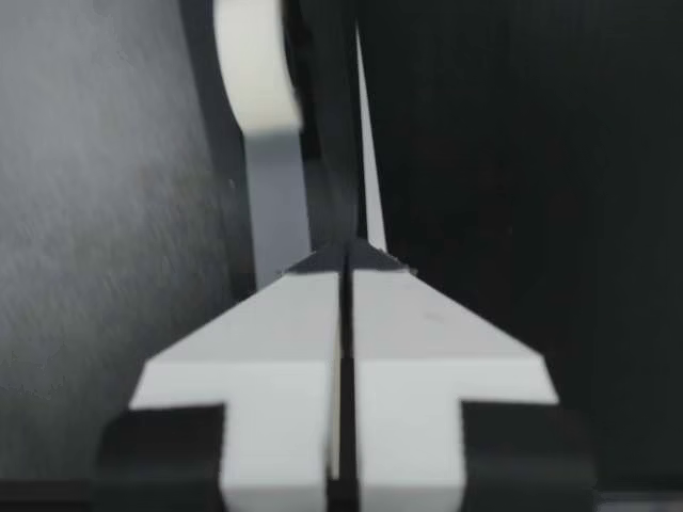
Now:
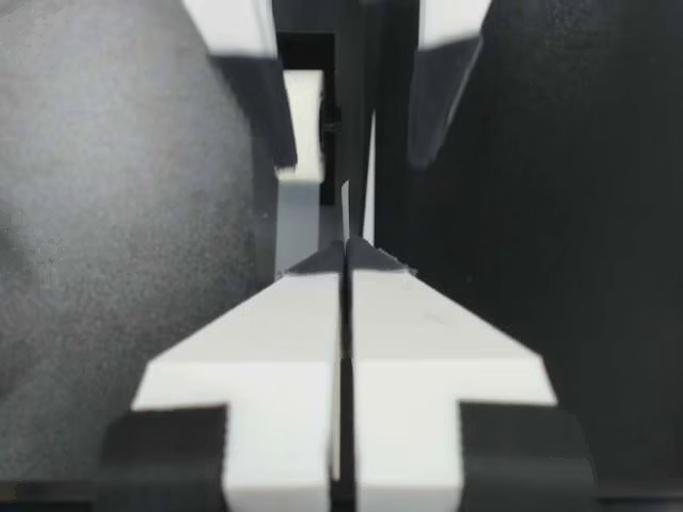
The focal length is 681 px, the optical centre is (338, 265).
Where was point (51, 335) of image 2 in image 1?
out of view
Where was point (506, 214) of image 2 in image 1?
[545, 155]
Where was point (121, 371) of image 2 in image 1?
[85, 426]
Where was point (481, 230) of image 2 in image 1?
[515, 181]
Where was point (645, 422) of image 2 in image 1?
out of view
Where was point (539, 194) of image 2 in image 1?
[585, 122]
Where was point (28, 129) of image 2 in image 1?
out of view
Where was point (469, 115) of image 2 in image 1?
[477, 31]
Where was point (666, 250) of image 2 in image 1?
out of view
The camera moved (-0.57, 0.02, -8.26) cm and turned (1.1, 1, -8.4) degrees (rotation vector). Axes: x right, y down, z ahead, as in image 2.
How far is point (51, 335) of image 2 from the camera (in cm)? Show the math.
Same point in image 1: out of view, so can't triangulate
Depth ≈ 38.0 cm
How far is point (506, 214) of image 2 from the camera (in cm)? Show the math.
Same point in image 1: (545, 155)
Lens distortion: small
With the camera's turn undone = (545, 155) rotated by (-1.1, -1, 8.4) degrees = (544, 199)
Disparity in x = 544 - 506 = 38 px
Pixels from centre = 544 - 338 = 206 px
Depth = (focal length · move right - pixels from centre · move ahead) / disparity = (681 · (-0.57) - 206 · (-8.26)) / 38 = (-388.17 - (-1701.56)) / 38 = 1313.39 / 38 = 34.6 cm
